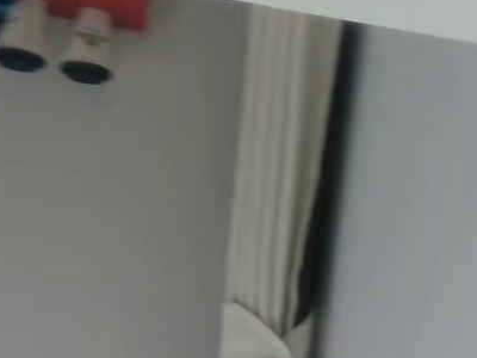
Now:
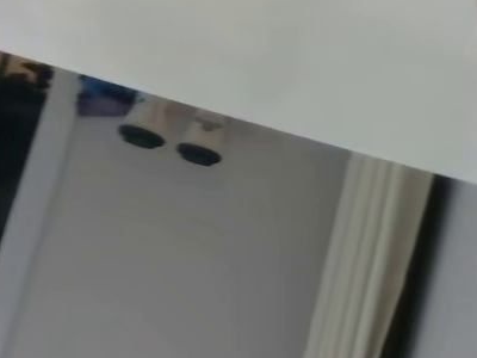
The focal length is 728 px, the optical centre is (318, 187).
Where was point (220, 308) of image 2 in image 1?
[134, 230]
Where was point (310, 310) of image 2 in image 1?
[228, 220]
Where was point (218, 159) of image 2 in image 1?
[107, 74]
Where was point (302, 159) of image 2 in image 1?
[198, 66]
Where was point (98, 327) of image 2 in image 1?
[5, 267]
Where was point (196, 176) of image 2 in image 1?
[86, 96]
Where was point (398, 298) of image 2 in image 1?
[315, 187]
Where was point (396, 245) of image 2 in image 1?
[306, 134]
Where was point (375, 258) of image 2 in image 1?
[286, 150]
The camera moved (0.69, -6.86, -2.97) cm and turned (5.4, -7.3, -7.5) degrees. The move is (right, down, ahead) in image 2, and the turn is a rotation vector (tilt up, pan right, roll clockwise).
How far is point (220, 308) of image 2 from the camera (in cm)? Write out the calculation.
Match in image 1: (134, 230)
Lens distortion: small
Corrected for the turn = (134, 230) rotated by (-5.4, 7.3, 7.5) degrees = (220, 279)
Parallax in y = 279 - 308 = -29 px
Pixels from centre = 279 - 187 = 92 px
Depth = (focal length * move down - pixels from centre * move ahead) / parallax = (728 * (-6.86) - 92 * (-2.97)) / (-29) = (-4994.08 - (-273.24)) / (-29) = -4720.84 / (-29) = 162.8 cm
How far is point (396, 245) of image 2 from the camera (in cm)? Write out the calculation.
Match in image 1: (306, 134)
Lens distortion: small
Corrected for the turn = (306, 134) rotated by (-5.4, 7.3, 7.5) degrees = (401, 207)
Parallax in y = 207 - 245 = -38 px
Pixels from centre = 207 - 187 = 20 px
Depth = (focal length * move down - pixels from centre * move ahead) / parallax = (728 * (-6.86) - 20 * (-2.97)) / (-38) = (-4994.08 - (-59.4)) / (-38) = -4934.68 / (-38) = 129.9 cm
